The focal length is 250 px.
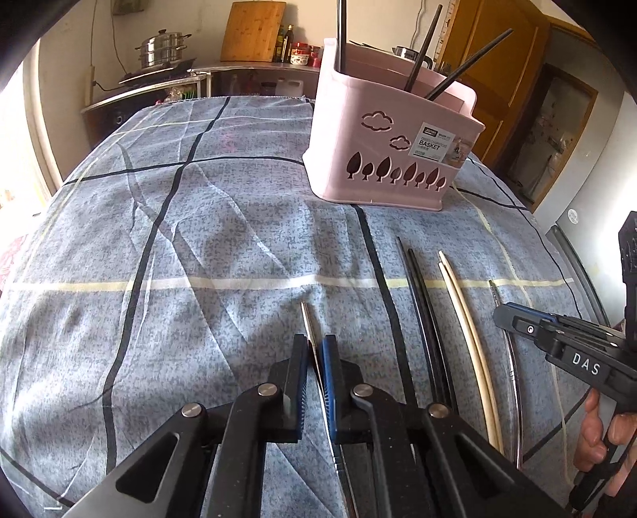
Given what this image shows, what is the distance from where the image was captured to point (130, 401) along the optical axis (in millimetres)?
86

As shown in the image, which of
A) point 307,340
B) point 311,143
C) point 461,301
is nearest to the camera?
point 307,340

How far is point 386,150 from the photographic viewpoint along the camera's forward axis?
175mm

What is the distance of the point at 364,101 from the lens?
0.448 feet

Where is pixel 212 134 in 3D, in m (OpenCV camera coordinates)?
(-0.131, -0.184, 0.251)

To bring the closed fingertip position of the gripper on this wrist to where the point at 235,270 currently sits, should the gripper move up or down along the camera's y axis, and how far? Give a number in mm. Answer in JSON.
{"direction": "up", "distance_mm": 40}

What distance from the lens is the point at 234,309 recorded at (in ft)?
0.429

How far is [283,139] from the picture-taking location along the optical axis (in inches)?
10.30

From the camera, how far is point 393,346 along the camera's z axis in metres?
0.135

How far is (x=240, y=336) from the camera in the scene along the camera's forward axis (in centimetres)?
12.2

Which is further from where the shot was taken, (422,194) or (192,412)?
(422,194)

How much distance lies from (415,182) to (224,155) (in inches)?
7.71

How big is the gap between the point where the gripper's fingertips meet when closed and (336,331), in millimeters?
13

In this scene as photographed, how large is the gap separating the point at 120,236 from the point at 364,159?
0.675ft

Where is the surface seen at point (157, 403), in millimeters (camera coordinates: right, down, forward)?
(-78, 61, 91)

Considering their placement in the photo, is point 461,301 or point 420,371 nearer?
point 420,371

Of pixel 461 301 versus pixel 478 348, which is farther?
pixel 461 301

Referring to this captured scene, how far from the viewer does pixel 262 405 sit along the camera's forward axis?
0.072 m

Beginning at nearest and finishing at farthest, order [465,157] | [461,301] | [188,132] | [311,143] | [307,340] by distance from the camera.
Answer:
[307,340] < [461,301] < [465,157] < [311,143] < [188,132]

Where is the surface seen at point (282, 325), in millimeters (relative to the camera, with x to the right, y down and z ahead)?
(-18, 25, 130)

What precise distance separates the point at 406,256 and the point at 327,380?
0.127 metres

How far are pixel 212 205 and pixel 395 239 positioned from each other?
147mm

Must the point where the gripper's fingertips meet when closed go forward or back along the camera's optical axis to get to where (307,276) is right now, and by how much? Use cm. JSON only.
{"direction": "forward", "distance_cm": 2.0}

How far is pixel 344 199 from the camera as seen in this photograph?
0.209m

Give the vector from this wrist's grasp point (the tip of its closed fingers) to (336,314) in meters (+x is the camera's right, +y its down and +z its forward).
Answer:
(0.012, -0.014, 0.009)
